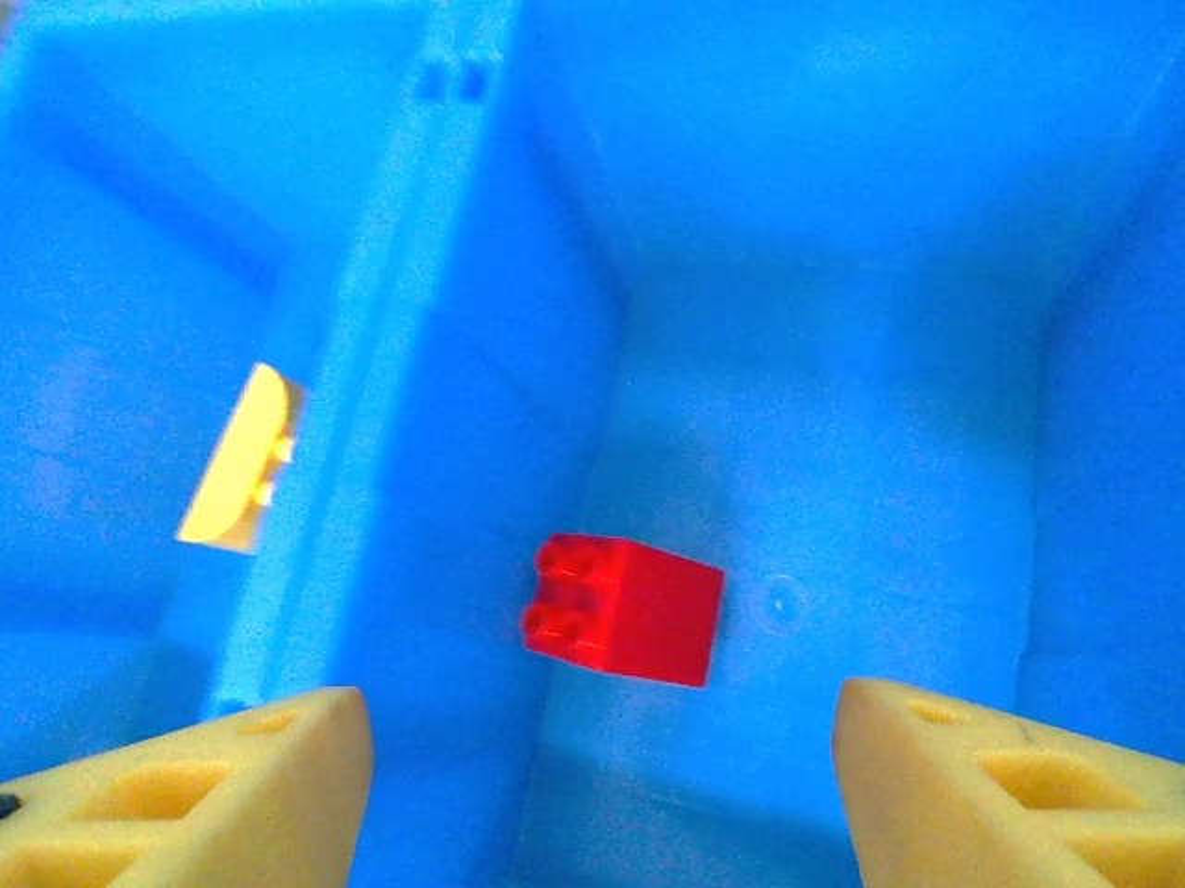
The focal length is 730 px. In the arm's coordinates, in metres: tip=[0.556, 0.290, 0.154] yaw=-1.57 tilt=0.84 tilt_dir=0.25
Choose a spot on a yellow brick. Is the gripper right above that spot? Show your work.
Yellow brick: at (243, 463)
Going straight down, the gripper lands at: (720, 716)
Gap right in the picture ≈ -0.145 m
Gap up in the picture ≈ 0.081 m
Picture right, in the arm's axes = (cos(yaw), sin(yaw)) = (cos(-1.57), sin(-1.57)) = (0.001, -1.000)
Picture up, in the arm's axes = (-sin(yaw), cos(yaw)) = (1.000, 0.001)
Move = gap right × picture right + gap up × picture up = -0.145 × (0.001, -1.000) + 0.081 × (1.000, 0.001) = (0.081, 0.145) m
Target = tip + move = (0.556, 0.290) + (0.081, 0.145) = (0.637, 0.435) m
Length of the move = √(0.081² + 0.145²) = 0.166 m
Lined up (within 0.02 m)? 0.166 ≥ 0.02, so no
